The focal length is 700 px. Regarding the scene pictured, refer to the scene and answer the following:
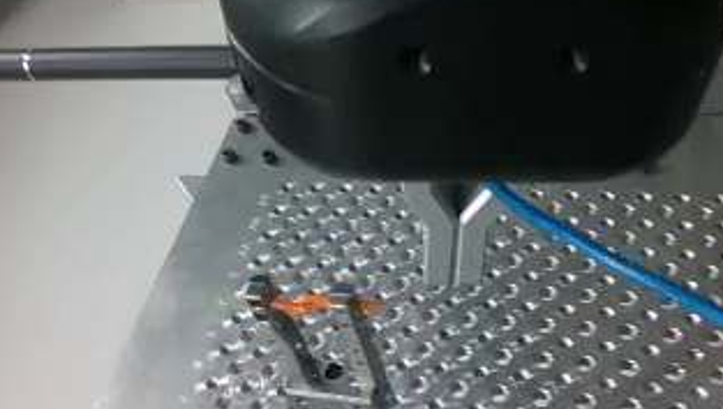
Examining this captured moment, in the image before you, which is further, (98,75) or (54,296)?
(54,296)

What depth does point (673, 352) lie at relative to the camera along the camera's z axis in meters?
0.328

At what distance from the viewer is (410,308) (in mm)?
377

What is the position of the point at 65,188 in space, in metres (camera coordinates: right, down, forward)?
(-0.652, -0.035, 1.603)

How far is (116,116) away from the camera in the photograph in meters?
1.732

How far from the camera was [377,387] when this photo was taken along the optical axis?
21.2 centimetres

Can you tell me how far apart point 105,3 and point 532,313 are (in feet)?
6.591

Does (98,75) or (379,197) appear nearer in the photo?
(379,197)

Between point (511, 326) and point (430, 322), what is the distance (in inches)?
1.67

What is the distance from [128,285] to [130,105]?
0.550 metres

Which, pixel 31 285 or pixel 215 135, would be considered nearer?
pixel 31 285

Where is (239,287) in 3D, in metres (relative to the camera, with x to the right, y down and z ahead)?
(-0.071, 0.049, 0.413)

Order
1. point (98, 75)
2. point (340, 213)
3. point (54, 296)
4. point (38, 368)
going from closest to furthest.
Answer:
point (340, 213), point (98, 75), point (38, 368), point (54, 296)

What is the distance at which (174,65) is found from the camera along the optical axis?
64.3 centimetres

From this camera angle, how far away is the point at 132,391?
381 millimetres

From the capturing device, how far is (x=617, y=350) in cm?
33.5

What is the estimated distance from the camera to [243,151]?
493 millimetres

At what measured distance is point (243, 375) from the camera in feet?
1.222

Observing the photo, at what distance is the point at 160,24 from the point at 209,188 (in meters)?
1.606

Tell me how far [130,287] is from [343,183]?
3.409ft

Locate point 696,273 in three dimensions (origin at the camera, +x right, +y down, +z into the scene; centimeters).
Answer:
(17.3, 3.6, 35.3)

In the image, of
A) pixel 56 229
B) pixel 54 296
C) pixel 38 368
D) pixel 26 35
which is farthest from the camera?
pixel 26 35
